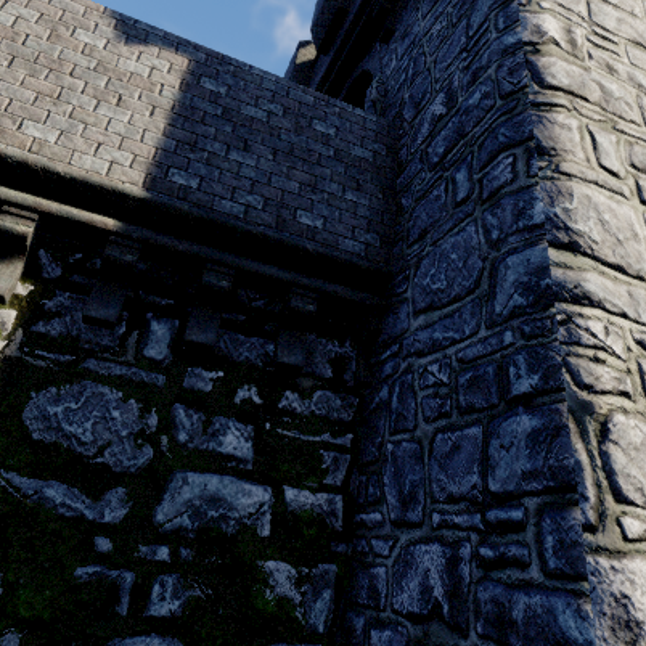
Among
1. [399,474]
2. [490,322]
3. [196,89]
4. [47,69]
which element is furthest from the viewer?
[196,89]

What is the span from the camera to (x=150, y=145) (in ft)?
18.2

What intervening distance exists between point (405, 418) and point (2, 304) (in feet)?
13.2

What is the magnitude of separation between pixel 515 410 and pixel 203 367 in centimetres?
319

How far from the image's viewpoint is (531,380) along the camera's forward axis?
3670 mm

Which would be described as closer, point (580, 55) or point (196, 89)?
point (580, 55)

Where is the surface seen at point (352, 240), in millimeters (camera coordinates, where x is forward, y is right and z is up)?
(6181, 362, 1029)

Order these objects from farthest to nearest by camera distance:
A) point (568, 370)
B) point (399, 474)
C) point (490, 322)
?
point (399, 474)
point (490, 322)
point (568, 370)

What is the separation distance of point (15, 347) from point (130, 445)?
1421mm

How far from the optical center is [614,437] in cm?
336

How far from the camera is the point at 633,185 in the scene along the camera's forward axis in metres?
4.43

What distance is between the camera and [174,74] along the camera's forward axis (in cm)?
597

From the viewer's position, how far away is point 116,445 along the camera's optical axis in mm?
5033

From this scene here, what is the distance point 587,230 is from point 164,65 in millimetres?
5127

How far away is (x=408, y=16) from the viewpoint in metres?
8.00

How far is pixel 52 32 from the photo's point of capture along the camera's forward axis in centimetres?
552

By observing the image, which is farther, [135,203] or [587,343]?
[135,203]

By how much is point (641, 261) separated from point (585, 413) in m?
1.54

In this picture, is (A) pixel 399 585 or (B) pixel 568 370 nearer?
(B) pixel 568 370

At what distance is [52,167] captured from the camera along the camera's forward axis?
4997 mm

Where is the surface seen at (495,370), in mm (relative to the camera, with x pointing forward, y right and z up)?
(4004, 1319, -339)

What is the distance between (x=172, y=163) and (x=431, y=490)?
422 cm

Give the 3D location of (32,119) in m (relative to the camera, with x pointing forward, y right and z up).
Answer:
(5.14, -3.02, 2.13)
